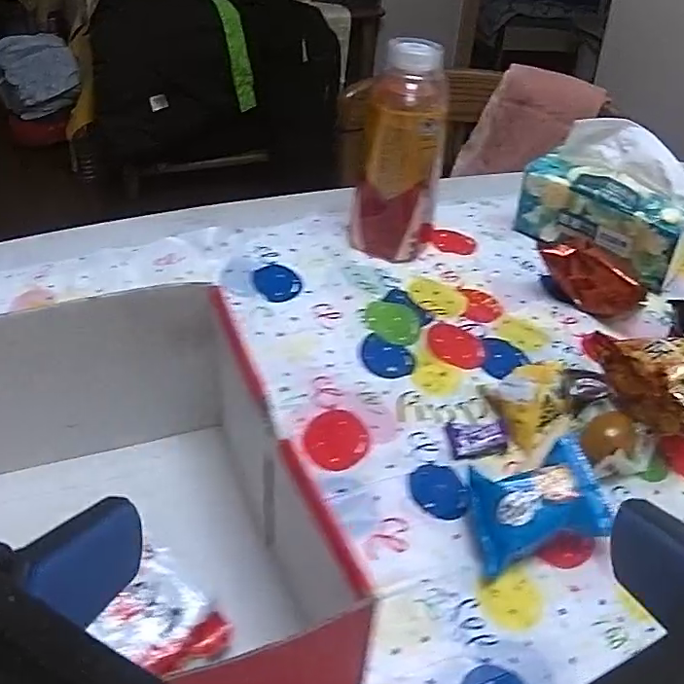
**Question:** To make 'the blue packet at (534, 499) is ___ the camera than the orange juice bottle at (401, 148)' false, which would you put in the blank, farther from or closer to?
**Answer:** farther from

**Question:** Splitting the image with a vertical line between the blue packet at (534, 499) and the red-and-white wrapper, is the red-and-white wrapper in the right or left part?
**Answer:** left

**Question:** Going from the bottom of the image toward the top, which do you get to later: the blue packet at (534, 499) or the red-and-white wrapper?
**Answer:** the blue packet

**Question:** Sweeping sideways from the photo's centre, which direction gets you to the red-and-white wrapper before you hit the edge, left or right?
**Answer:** left

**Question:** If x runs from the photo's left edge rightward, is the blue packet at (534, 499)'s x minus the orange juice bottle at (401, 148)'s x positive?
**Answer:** yes

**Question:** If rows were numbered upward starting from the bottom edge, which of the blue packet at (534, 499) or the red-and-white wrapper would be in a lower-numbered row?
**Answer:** the red-and-white wrapper

